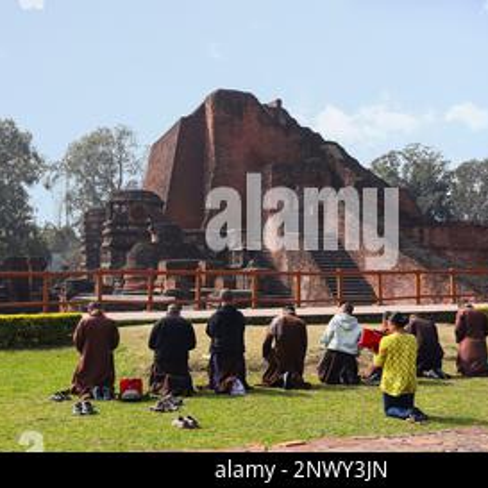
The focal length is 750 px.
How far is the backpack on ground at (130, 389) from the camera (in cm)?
771.1
